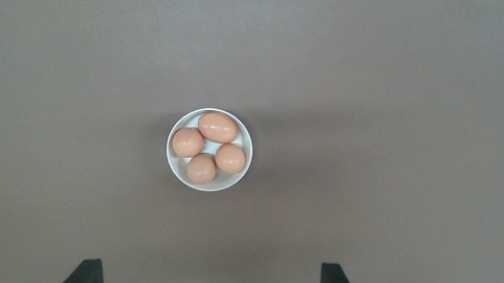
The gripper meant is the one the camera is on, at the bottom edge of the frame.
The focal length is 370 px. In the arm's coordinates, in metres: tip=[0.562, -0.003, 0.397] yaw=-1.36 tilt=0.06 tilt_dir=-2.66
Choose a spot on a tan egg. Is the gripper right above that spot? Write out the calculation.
Tan egg: at (230, 156)
Spot straight below the gripper: (224, 134)
Error right in the image ≈ 0.007 m
Error up in the image ≈ -0.029 m
Image right, in the arm's axes = (cos(yaw), sin(yaw)) = (cos(-1.36), sin(-1.36)) = (0.209, -0.978)
Image up, in the arm's axes = (-sin(yaw), cos(yaw)) = (0.978, 0.209)
Move = error right × image right + error up × image up = 0.007 × (0.209, -0.978) + (-0.029) × (0.978, 0.209) = (-0.027, -0.013) m
Goal = tip + move = (0.562, -0.003) + (-0.027, -0.013) = (0.535, -0.016) m
Length of the move = √((-0.027)² + (-0.013)²) = 0.030 m
Lined up (within 0.02 m)? 0.030 ≥ 0.02, so no
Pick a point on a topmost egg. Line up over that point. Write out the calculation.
Topmost egg: at (216, 125)
Spot straight below the gripper: (224, 134)
Error right in the image ≈ -0.011 m
Error up in the image ≈ 0.012 m
Image right, in the arm's axes = (cos(yaw), sin(yaw)) = (cos(-1.36), sin(-1.36)) = (0.209, -0.978)
Image up, in the arm's axes = (-sin(yaw), cos(yaw)) = (0.978, 0.209)
Move = error right × image right + error up × image up = -0.011 × (0.209, -0.978) + 0.012 × (0.978, 0.209) = (0.009, 0.013) m
Goal = tip + move = (0.562, -0.003) + (0.009, 0.013) = (0.571, 0.010) m
Length of the move = √(0.009² + 0.013²) = 0.016 m
Lined up already (within 0.02 m)? 0.016 < 0.02, so yes
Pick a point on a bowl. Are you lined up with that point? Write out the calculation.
Bowl: at (178, 163)
Spot straight below the gripper: (224, 134)
Error right in the image ≈ -0.068 m
Error up in the image ≈ -0.044 m
Image right, in the arm's axes = (cos(yaw), sin(yaw)) = (cos(-1.36), sin(-1.36)) = (0.209, -0.978)
Image up, in the arm's axes = (-sin(yaw), cos(yaw)) = (0.978, 0.209)
Move = error right × image right + error up × image up = -0.068 × (0.209, -0.978) + (-0.044) × (0.978, 0.209) = (-0.057, 0.057) m
Goal = tip + move = (0.562, -0.003) + (-0.057, 0.057) = (0.505, 0.054) m
Length of the move = √((-0.057)² + 0.057²) = 0.081 m
Lined up (within 0.02 m)? 0.081 ≥ 0.02, so no
